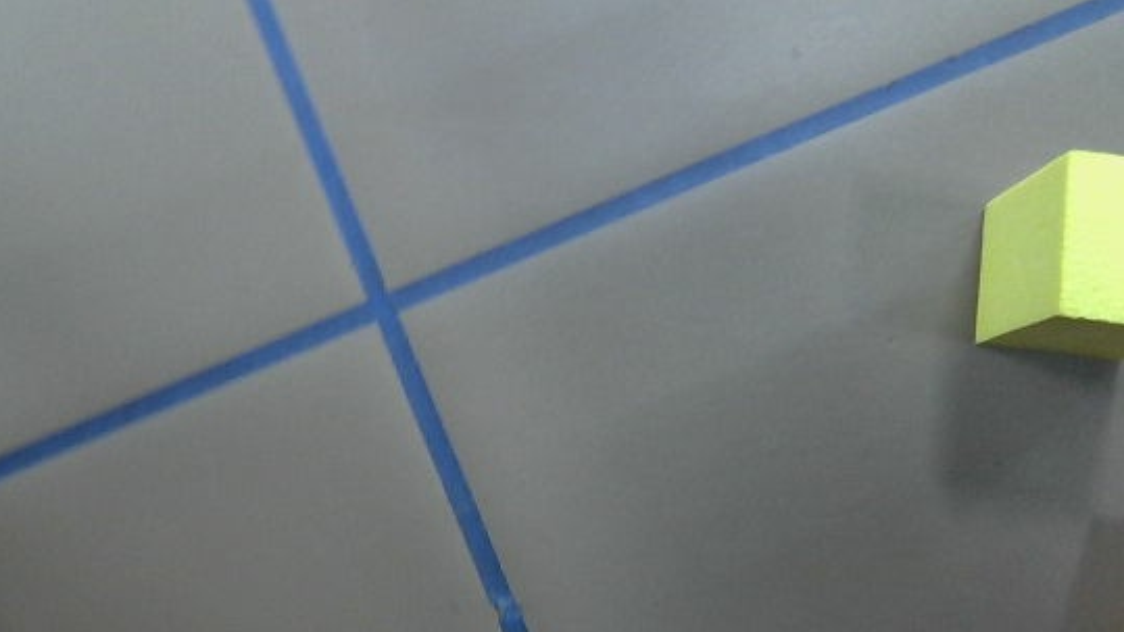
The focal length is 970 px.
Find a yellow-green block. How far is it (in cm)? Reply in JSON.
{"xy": [1058, 253], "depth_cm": 34.6}
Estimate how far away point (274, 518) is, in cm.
40.2
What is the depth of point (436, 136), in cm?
41.8
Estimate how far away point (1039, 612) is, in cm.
38.5
